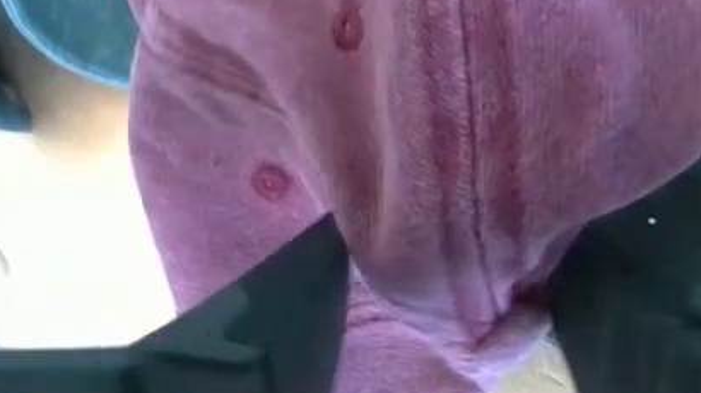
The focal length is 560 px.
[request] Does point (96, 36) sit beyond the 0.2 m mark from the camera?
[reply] yep
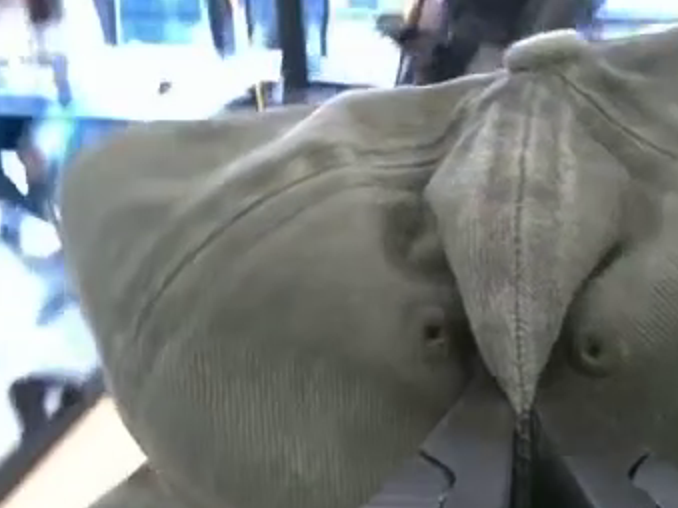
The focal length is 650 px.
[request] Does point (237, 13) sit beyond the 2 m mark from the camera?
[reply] yep
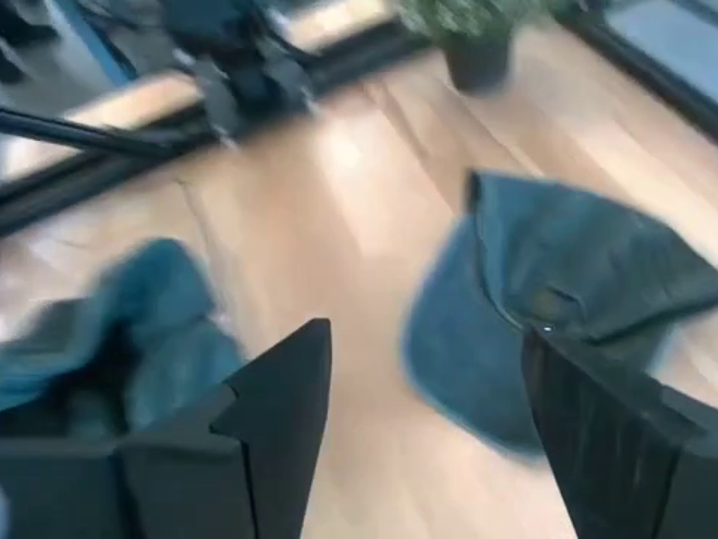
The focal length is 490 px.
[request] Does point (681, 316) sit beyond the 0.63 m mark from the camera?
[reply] nope
